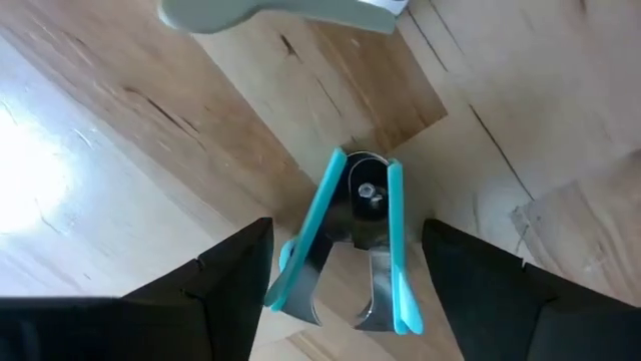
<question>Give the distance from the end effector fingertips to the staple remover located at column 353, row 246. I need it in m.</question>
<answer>About 0.005 meters.</answer>
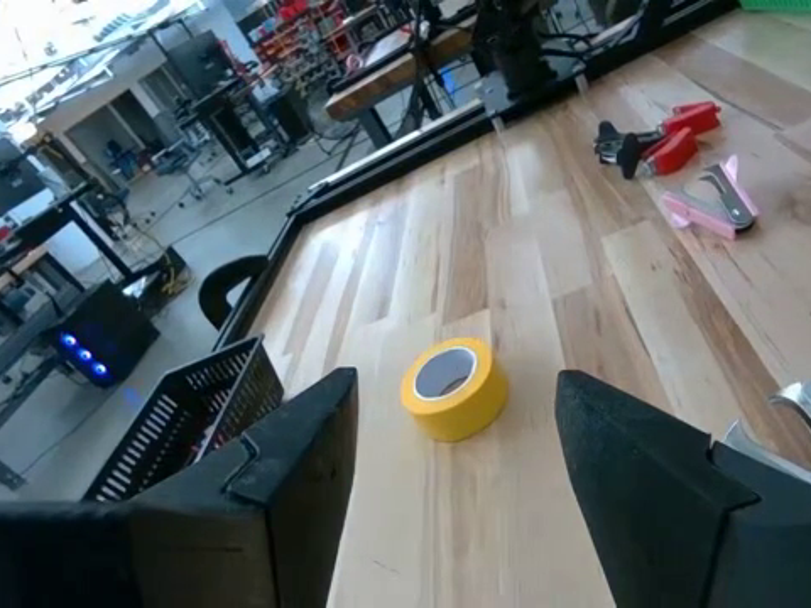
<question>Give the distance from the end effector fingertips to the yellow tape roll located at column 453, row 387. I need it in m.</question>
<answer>About 0.211 meters.</answer>
